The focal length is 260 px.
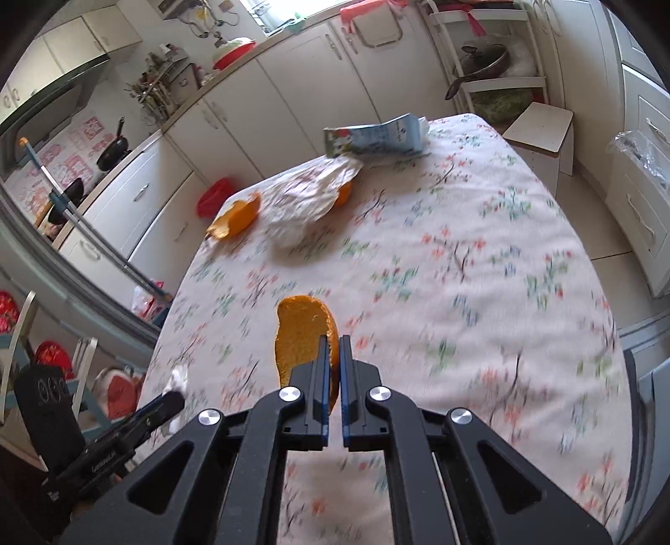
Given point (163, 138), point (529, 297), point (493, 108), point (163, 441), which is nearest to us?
point (529, 297)

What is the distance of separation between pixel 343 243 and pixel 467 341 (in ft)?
0.51

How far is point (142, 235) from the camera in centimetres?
100.0

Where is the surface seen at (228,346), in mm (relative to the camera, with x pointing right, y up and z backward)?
(-109, -67, -244)

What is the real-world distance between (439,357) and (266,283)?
0.638 feet

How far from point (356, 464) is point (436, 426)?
0.295ft

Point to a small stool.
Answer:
(539, 125)

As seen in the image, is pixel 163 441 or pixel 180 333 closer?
pixel 163 441

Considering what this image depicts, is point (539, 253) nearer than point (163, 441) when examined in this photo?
Yes

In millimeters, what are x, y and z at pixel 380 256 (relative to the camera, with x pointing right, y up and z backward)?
(40, 22, -223)

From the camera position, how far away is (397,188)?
0.880 ft

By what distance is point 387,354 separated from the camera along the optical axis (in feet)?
0.55

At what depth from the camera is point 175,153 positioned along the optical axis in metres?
1.18

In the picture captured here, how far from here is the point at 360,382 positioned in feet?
0.29

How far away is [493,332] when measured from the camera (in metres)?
0.14

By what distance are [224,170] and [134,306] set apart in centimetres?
92.4

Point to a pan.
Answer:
[482,58]

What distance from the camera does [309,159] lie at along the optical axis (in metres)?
1.27

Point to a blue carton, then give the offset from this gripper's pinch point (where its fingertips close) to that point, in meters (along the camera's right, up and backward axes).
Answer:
[376, 136], offset (0.050, 0.212, -0.145)

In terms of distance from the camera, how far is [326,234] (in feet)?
0.91
